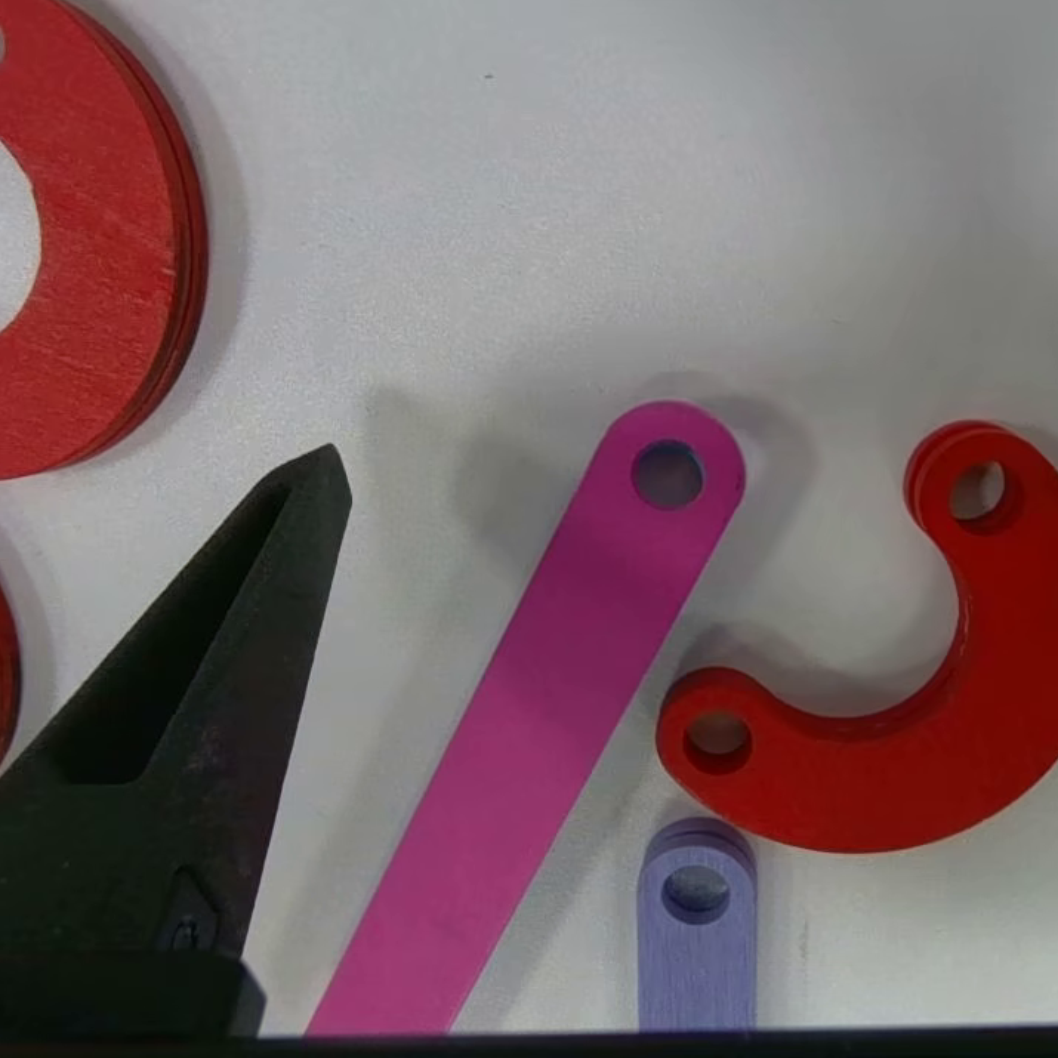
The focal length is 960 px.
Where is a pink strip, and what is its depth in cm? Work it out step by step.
Location: (626, 557)
Endpoints: (469, 703), (590, 768)
Size in the image = sqrt((590 - 469)^2 + (768 - 703)^2) = 137 px
Physical size ≈ 2.0 cm
Distance = focal length * physical size / size in the image = 960 * 2.0 / 137 = 14.0 cm
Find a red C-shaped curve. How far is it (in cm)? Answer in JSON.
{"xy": [876, 782], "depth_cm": 13.7}
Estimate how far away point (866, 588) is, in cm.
13.8
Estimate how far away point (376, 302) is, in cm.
13.7
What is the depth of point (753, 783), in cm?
13.9
